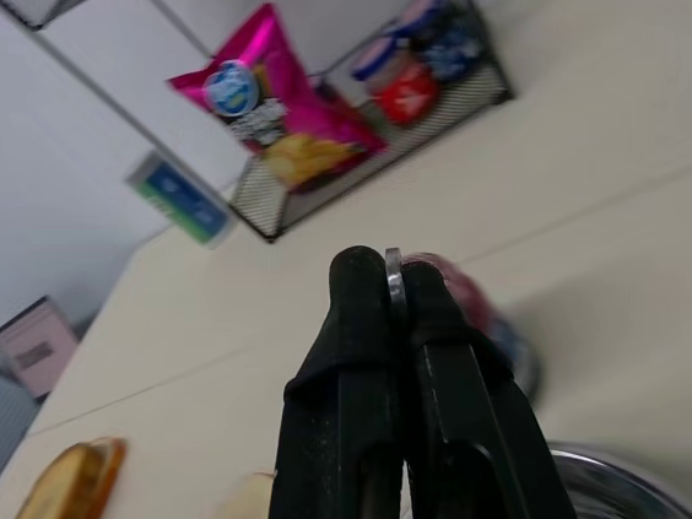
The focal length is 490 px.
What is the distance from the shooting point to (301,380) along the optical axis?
0.066m

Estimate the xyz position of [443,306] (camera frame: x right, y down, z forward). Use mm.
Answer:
(16, 7, 78)

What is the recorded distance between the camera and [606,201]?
27.2 centimetres

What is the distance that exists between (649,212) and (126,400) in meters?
0.518

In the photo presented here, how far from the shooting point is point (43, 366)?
1.113m

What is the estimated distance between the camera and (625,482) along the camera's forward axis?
6.44 inches

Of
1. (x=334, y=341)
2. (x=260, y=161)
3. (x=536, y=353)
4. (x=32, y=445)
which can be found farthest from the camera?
(x=32, y=445)

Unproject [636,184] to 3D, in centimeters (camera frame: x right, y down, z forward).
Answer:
(15.9, -4.1, 26.6)

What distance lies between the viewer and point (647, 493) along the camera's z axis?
15.6cm

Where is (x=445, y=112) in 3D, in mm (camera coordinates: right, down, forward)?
(96, -141, 463)

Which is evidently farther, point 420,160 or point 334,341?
point 420,160

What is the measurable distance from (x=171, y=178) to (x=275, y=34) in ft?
0.859

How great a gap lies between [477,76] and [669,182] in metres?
0.255

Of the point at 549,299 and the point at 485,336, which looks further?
the point at 549,299

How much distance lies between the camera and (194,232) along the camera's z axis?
639mm

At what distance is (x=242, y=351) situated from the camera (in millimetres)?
433

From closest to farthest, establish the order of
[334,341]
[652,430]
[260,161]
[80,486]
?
[334,341] → [652,430] → [80,486] → [260,161]

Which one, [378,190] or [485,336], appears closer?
[485,336]

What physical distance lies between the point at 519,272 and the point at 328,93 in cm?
32.7

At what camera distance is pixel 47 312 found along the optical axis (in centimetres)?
102.1

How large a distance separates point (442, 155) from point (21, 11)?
0.365m

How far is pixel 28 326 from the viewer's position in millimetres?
1075

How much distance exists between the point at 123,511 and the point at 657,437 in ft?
1.291
